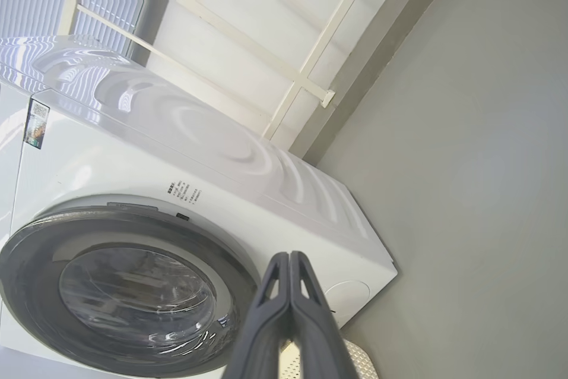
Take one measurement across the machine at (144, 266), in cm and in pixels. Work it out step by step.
True size: about 60.2 cm
Edge pixels: (120, 374), (183, 91)
Size in pixels = sqrt((183 - 120)^2 + (374 - 91)^2) = 290 px
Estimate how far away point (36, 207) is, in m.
0.423
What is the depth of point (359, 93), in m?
1.070
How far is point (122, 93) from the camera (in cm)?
47.0
